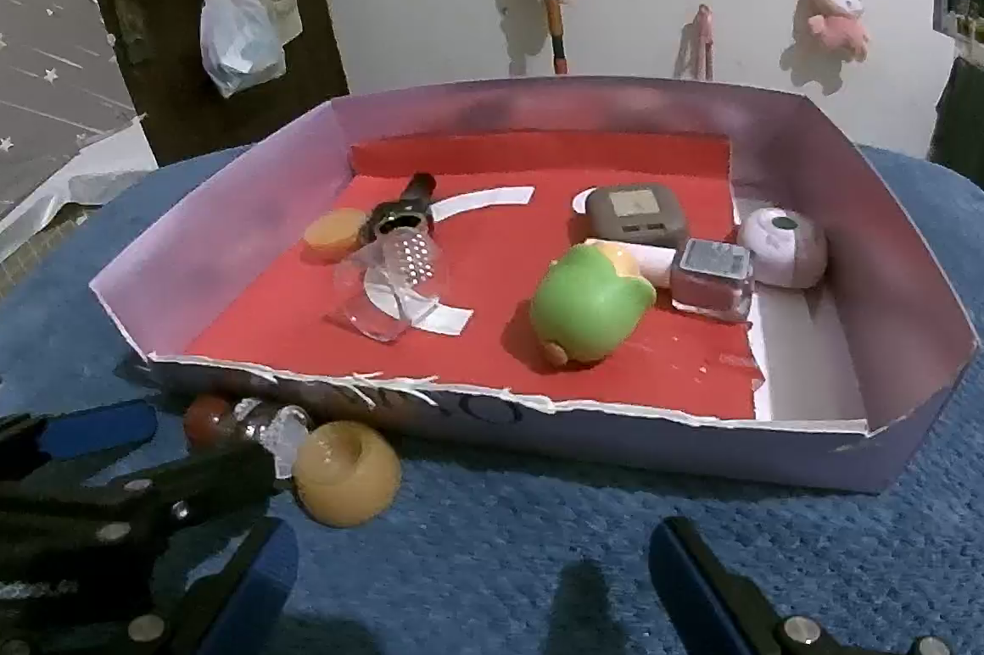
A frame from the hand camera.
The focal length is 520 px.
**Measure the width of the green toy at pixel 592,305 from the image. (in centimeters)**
About 4.1 centimeters.

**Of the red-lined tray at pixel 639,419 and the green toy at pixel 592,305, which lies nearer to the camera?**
The red-lined tray.

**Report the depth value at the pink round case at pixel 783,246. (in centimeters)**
About 19.4 centimeters.

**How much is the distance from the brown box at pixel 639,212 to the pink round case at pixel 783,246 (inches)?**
About 2.8 inches.

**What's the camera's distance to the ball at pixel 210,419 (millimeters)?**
About 179 millimeters.

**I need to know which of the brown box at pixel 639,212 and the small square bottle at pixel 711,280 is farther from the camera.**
The brown box.

